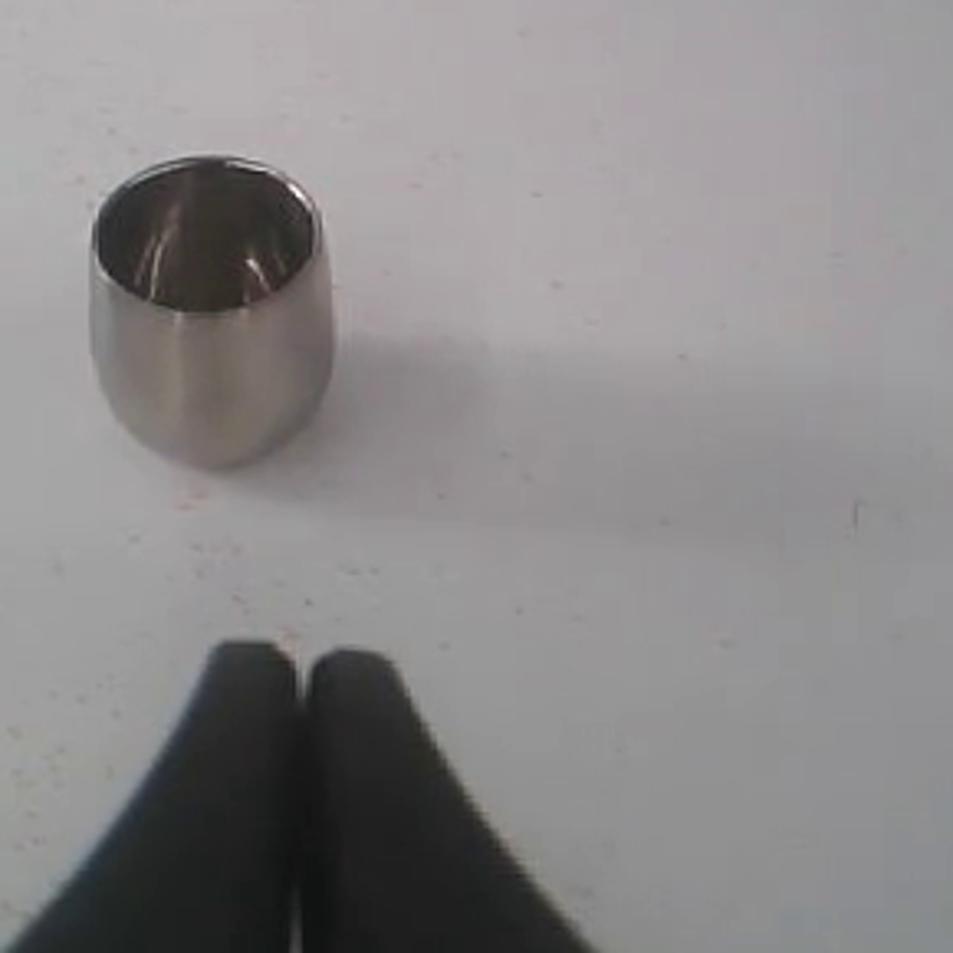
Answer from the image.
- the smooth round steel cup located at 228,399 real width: 7.0 cm
